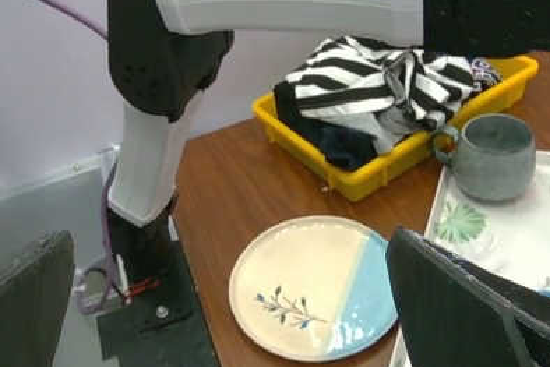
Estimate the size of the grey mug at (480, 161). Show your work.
Physical size ≈ 10.0 cm
Opposite edges: (451, 170), (534, 146)
Apparent size = √((534 - 451)² + (170 - 146)²) = 86 px
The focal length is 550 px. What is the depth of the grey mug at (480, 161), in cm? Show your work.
Distance = focal length × physical size / apparent size = 550 × 10.0 / 86 = 64.0 cm
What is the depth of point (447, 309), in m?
0.11
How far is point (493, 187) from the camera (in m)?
0.67
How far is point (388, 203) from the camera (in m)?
0.74
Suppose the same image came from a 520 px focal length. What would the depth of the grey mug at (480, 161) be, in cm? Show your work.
Distance = focal length × physical size / apparent size = 520 × 10.0 / 86 = 60.5 cm
